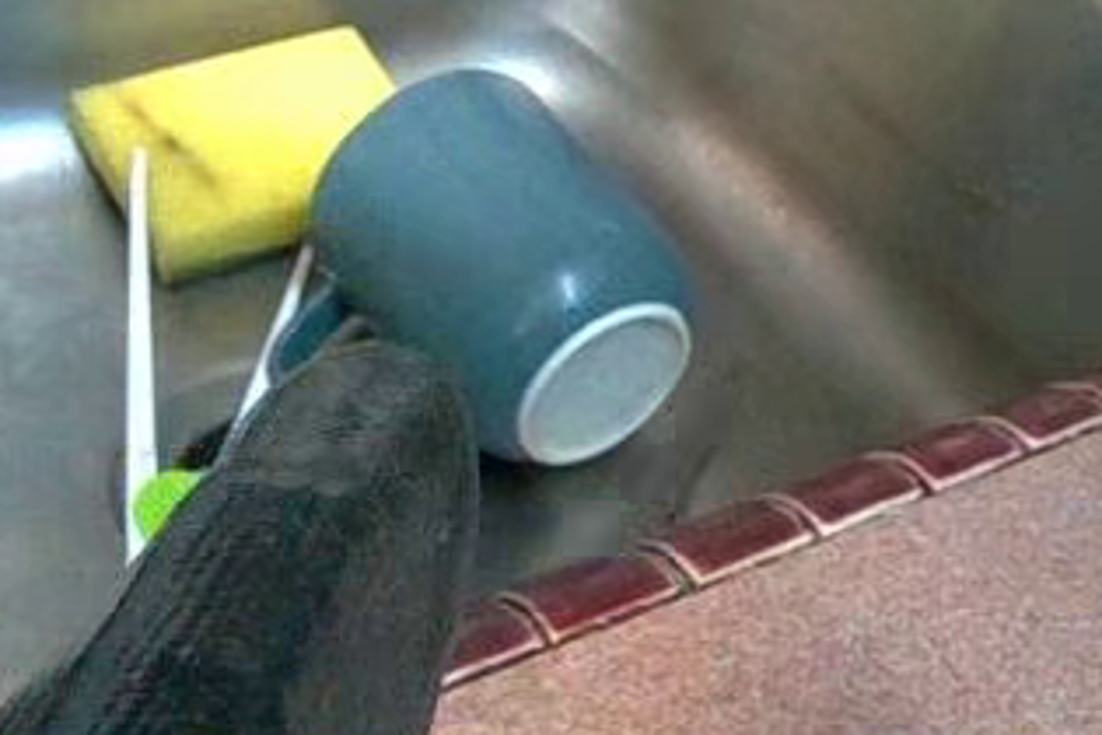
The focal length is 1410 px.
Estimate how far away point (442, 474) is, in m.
0.096
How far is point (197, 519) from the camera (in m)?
0.077
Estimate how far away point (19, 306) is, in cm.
39.4
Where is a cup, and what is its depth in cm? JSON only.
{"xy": [477, 236], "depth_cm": 36.8}
